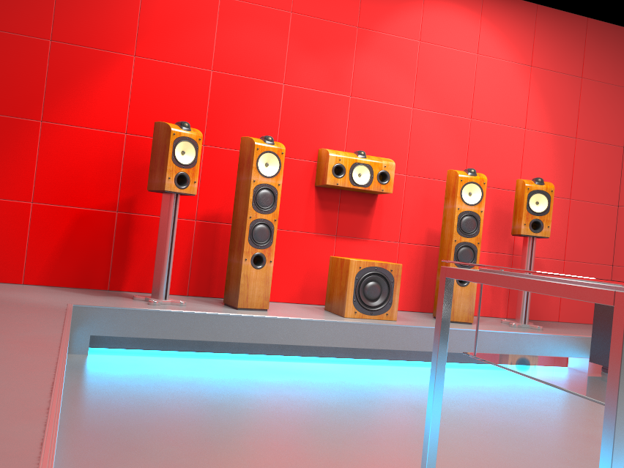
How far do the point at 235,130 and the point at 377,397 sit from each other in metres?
2.11

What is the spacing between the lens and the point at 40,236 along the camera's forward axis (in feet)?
13.0

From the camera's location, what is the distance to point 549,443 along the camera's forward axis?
8.49 feet

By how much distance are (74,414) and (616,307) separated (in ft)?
6.32

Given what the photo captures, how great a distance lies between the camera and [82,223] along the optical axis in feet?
13.3

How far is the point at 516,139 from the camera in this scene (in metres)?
5.09

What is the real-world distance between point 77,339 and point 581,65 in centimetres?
437

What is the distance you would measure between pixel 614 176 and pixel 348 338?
9.93 feet

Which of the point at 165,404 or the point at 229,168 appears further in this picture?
the point at 229,168

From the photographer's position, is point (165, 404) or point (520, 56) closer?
point (165, 404)

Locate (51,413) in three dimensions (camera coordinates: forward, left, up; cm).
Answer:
(147, 59, -40)

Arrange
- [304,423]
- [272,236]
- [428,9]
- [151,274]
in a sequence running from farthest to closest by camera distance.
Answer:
1. [428,9]
2. [151,274]
3. [272,236]
4. [304,423]

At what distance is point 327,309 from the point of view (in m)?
4.26

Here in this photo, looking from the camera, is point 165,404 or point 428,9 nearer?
point 165,404

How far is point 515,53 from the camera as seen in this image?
200 inches

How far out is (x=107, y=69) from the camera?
4.07 metres

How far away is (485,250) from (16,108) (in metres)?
3.43

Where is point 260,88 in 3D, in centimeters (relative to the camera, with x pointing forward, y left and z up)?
(440, 35, 99)

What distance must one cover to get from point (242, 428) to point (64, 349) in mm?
683

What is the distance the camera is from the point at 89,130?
4044 mm

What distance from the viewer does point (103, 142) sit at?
407 cm

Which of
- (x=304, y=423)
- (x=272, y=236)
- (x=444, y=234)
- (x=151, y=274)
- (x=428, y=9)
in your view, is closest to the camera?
(x=304, y=423)

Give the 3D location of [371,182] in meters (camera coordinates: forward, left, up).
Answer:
(4.44, -0.41, 0.36)
